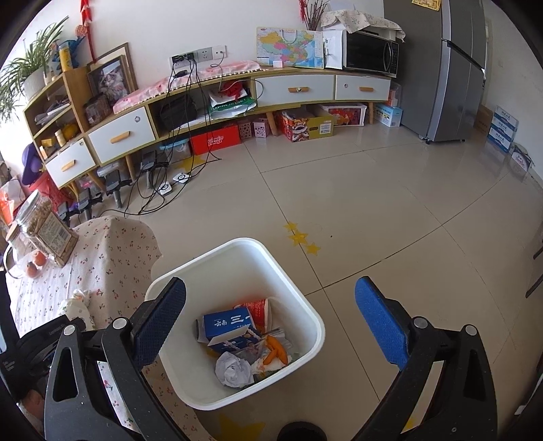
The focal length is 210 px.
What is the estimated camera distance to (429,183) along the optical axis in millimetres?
826

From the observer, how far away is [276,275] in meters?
0.31

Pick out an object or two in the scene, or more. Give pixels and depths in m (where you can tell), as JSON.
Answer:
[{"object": "white trash bin", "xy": [299, 295], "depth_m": 0.273}, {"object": "blue carton", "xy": [230, 327], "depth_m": 0.388}, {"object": "fridge", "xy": [455, 68]}, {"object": "long low cabinet", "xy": [210, 101], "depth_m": 0.939}]

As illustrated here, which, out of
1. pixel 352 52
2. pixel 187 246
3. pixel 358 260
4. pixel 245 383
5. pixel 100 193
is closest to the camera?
pixel 245 383

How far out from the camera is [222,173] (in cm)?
95.4

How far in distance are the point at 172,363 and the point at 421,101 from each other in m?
1.73

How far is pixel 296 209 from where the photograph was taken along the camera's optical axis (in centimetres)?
75.8

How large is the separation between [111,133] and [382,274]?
131.6 centimetres

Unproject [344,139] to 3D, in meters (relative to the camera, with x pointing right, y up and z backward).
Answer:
(0.432, 0.490, -1.124)

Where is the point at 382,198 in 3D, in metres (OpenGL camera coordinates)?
(0.454, 0.096, -0.771)

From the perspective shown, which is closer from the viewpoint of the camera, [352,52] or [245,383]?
[245,383]

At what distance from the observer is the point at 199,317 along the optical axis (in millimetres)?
403

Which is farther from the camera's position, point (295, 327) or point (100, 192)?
point (100, 192)

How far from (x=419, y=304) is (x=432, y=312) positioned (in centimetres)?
5.6

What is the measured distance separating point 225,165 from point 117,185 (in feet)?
1.93

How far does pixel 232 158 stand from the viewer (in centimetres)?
103.5

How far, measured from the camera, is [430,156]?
1.00 meters

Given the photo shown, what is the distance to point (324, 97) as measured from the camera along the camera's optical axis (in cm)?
104.0
